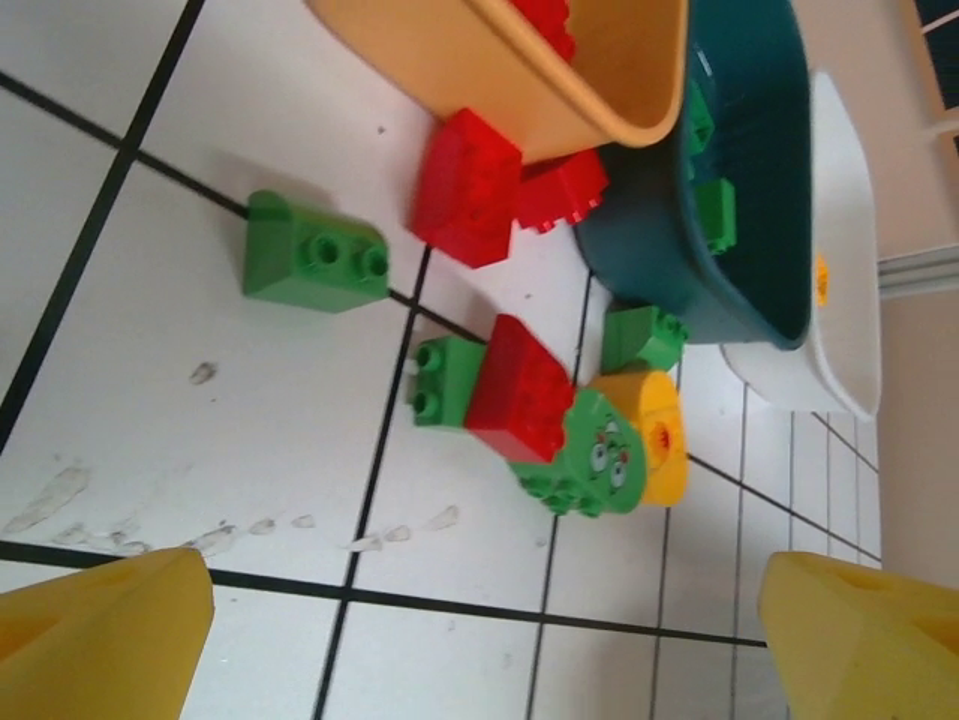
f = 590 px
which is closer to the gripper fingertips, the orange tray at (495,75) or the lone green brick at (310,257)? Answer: lone green brick
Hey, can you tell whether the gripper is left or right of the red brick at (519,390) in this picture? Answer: left
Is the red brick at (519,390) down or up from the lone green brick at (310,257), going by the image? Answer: down
